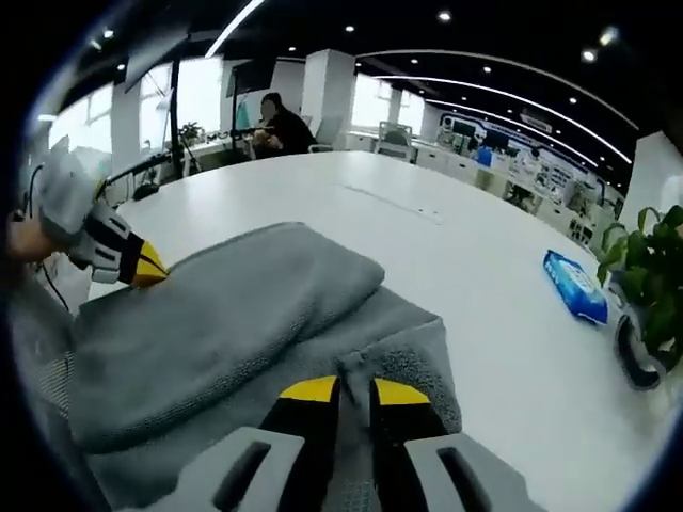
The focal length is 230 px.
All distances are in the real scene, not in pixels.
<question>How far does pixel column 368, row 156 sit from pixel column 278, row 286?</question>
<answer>About 102.4 centimeters apart.</answer>
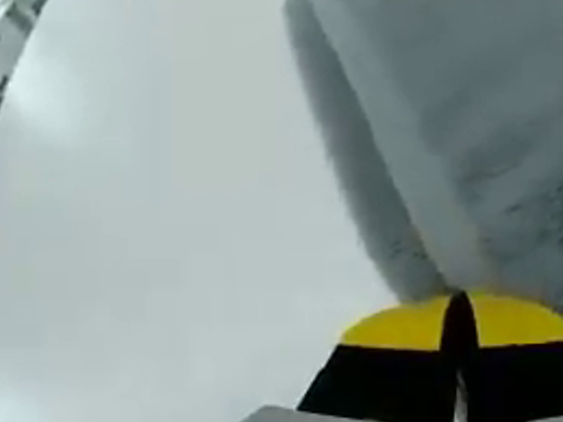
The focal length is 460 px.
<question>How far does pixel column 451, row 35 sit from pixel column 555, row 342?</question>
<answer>About 12.2 centimeters apart.</answer>
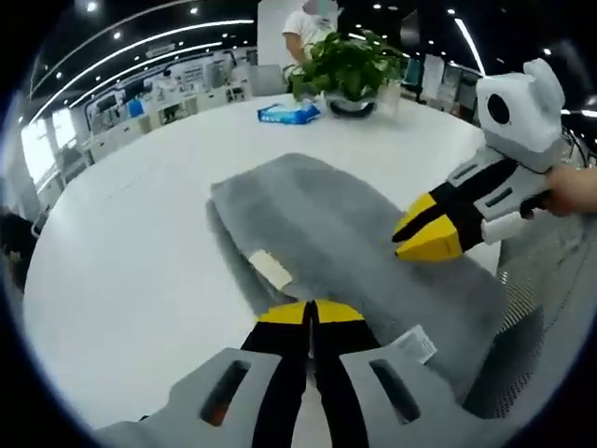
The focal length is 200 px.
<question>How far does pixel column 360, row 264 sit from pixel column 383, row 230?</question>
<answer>About 5.0 centimeters apart.</answer>
